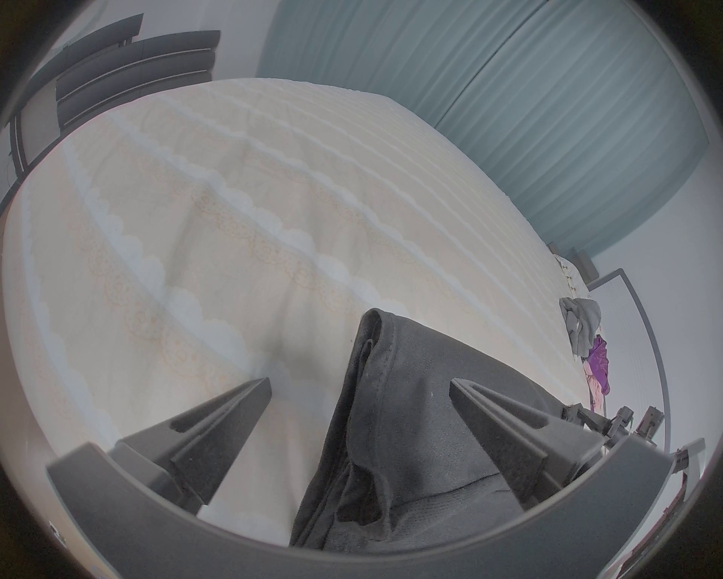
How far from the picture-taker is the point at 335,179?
0.599 ft

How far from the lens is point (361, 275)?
14.5 centimetres

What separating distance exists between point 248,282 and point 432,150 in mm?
597

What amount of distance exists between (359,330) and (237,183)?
0.15 meters

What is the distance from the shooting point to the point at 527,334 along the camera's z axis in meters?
0.24

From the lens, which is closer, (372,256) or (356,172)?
(372,256)

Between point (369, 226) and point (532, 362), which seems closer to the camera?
point (369, 226)

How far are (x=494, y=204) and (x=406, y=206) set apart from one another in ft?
1.68

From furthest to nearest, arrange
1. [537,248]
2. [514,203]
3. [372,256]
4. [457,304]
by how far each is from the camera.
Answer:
[514,203]
[537,248]
[457,304]
[372,256]

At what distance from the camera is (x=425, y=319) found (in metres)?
0.16

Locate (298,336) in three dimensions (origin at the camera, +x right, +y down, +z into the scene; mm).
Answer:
(-35, 25, 105)

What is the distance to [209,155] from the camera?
0.416ft

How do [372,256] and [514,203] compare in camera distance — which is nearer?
[372,256]

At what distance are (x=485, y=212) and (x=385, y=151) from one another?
0.935 ft

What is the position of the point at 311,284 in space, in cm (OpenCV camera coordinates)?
(-3.1, -0.4, 12.3)

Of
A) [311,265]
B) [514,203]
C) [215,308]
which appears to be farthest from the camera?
[514,203]

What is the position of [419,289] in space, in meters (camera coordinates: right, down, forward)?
(0.052, -0.001, 0.168)

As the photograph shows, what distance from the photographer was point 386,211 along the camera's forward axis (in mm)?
197

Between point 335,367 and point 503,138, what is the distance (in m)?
1.60

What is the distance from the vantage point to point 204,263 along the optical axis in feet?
0.31

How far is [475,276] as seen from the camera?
0.23 meters

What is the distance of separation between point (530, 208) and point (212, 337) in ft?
5.95

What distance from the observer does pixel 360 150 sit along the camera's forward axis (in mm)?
244
